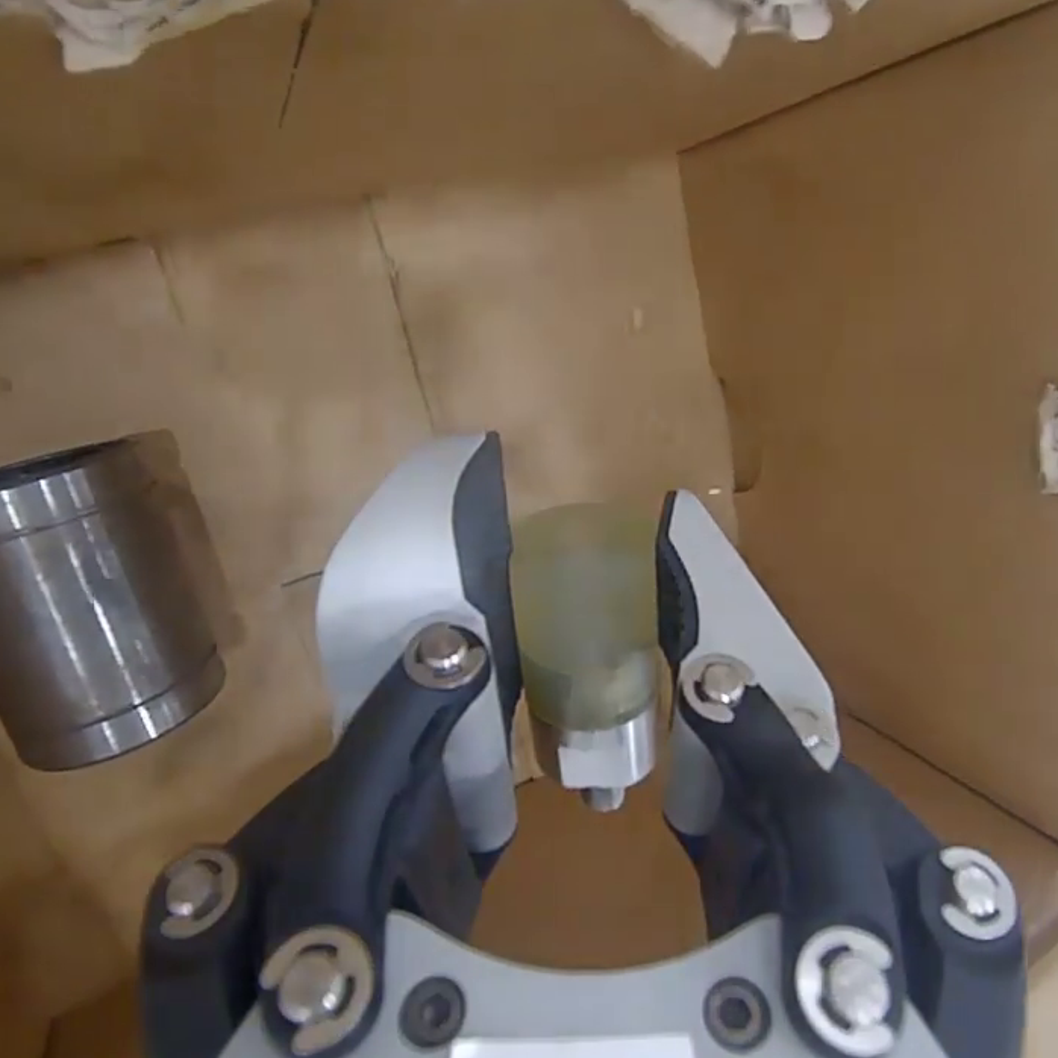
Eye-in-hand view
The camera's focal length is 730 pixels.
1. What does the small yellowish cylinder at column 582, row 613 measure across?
0.021 m
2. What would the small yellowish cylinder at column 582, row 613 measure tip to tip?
0.047 m
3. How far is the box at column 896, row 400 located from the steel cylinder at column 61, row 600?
0.221 m
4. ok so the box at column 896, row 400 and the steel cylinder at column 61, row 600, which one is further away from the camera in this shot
the box
